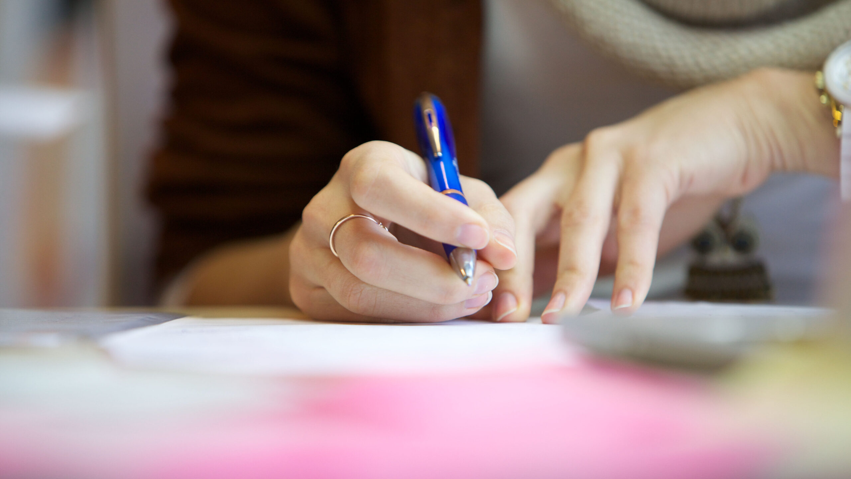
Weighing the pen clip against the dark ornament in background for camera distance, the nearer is the pen clip.
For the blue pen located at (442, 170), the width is 0.012 meters.
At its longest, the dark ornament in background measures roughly 0.060 meters.
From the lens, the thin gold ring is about 0.275 meters away.
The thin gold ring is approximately 0.020 meters in width.
